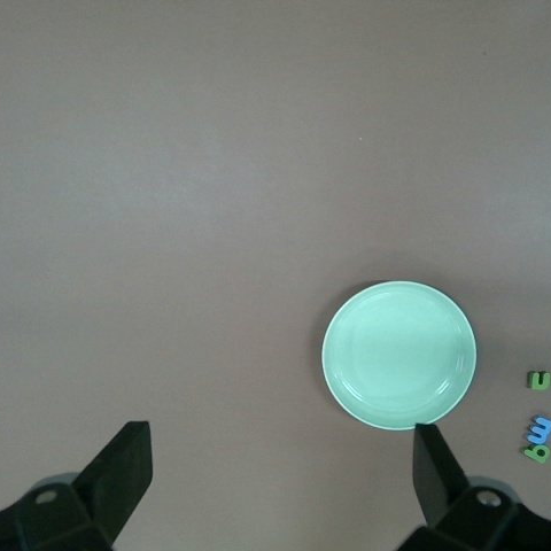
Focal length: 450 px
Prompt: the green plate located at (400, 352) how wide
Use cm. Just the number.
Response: 19.9

